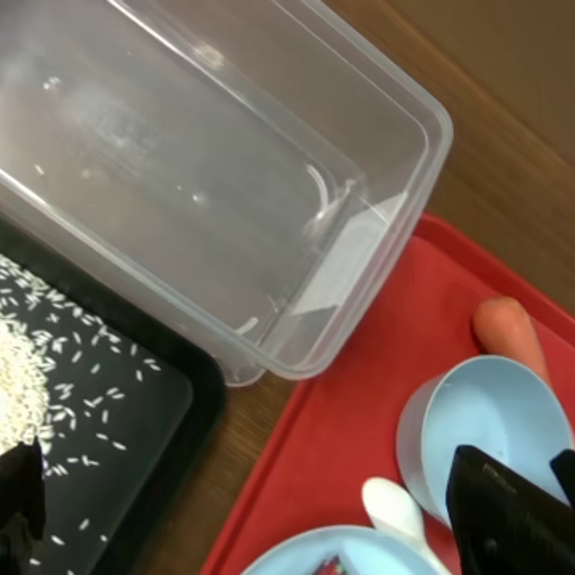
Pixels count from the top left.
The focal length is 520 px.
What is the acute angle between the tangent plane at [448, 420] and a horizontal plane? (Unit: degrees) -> 10
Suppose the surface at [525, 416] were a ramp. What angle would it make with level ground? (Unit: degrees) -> 67
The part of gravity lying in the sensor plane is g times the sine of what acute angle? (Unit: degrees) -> 26
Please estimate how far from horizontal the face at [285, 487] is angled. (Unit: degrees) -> 0
